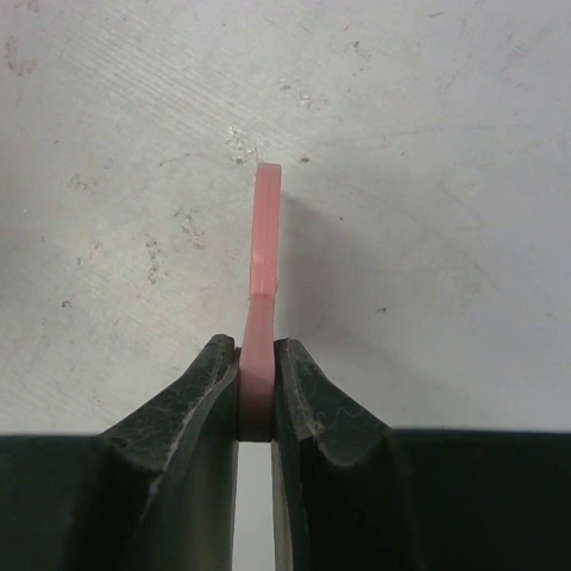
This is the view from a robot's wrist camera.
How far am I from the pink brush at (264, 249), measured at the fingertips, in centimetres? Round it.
5
